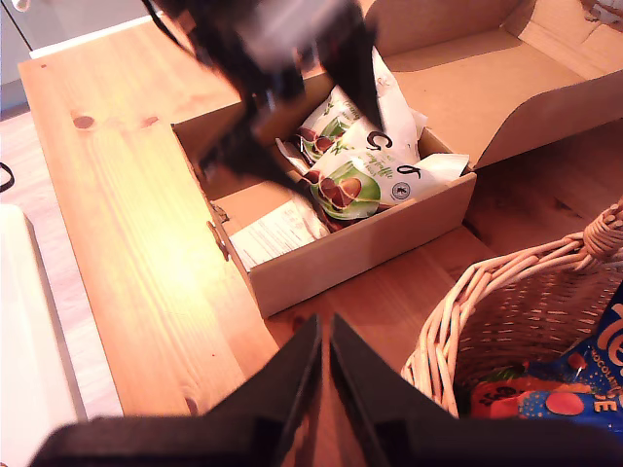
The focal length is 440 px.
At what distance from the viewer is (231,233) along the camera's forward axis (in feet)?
1.378

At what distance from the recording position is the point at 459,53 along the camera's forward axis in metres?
0.497

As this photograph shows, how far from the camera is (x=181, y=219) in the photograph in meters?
0.438

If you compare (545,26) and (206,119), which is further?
(545,26)

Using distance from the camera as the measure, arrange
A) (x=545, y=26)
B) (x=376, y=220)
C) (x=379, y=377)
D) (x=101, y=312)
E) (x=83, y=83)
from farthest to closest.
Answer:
1. (x=83, y=83)
2. (x=545, y=26)
3. (x=101, y=312)
4. (x=376, y=220)
5. (x=379, y=377)

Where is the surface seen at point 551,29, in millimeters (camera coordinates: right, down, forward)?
(260, -230, 493)

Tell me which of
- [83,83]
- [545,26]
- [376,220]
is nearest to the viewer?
[376,220]

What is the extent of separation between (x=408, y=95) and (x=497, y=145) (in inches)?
4.83

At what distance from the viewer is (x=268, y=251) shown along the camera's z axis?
1.315 feet

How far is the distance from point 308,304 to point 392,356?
8.1 centimetres

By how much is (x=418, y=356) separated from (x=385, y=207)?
6.46 inches

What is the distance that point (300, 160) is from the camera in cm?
46.5

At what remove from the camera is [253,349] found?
1.142 feet

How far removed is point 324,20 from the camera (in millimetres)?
301

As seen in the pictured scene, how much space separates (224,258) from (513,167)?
30.2 centimetres

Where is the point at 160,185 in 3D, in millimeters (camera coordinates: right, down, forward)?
(-168, -54, 470)

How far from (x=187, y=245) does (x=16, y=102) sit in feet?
6.490

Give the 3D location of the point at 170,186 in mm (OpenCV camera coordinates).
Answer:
(-156, -53, 468)

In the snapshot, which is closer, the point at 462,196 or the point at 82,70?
the point at 462,196

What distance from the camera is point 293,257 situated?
0.310m

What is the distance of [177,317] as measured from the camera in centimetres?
37.0

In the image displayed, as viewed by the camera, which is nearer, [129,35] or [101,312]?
[101,312]

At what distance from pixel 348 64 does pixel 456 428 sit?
0.308 m
